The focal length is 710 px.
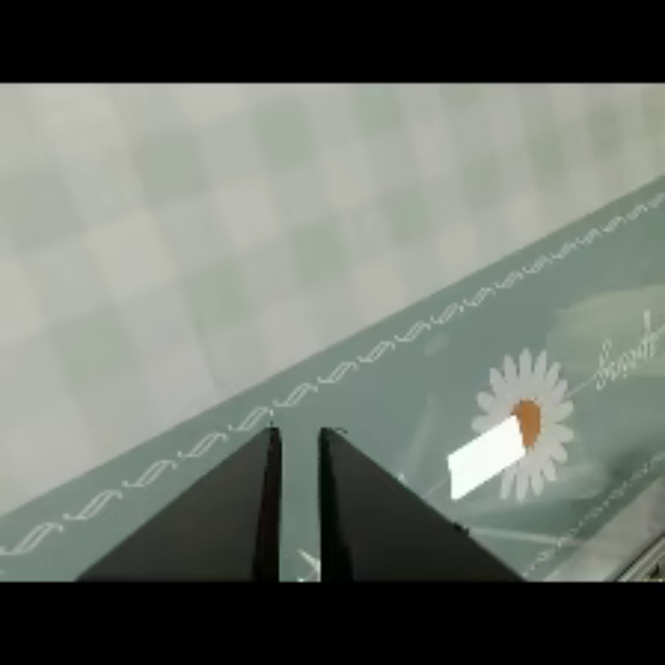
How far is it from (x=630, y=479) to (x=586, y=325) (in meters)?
0.16

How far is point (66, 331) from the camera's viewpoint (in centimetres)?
37.7

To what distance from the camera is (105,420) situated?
39.1 centimetres

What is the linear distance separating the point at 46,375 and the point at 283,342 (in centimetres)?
14.4

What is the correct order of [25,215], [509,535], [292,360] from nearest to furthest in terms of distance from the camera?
[25,215], [292,360], [509,535]

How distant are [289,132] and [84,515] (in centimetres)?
25.6

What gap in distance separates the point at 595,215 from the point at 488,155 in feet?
0.44

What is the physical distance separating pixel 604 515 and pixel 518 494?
0.12 meters

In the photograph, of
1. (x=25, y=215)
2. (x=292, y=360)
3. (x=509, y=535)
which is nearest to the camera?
(x=25, y=215)

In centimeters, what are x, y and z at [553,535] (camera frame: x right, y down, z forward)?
(20.4, 16.1, 59.6)

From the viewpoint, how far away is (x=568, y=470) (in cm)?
60.4

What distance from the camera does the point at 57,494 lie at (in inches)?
14.90

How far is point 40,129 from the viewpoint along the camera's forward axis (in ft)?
1.20

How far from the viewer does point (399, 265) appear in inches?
19.50

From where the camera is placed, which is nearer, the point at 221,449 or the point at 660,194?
the point at 221,449

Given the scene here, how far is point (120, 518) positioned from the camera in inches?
15.63

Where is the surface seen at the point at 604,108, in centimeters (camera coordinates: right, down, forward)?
(25.0, -20.0, 60.4)

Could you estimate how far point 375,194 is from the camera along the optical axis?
0.48m

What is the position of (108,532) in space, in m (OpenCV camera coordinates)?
(-0.111, 0.105, 0.394)

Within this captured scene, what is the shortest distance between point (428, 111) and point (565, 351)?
23.3 centimetres

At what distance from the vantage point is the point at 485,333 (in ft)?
1.78

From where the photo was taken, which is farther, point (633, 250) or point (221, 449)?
point (633, 250)

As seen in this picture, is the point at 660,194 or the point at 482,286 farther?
the point at 660,194
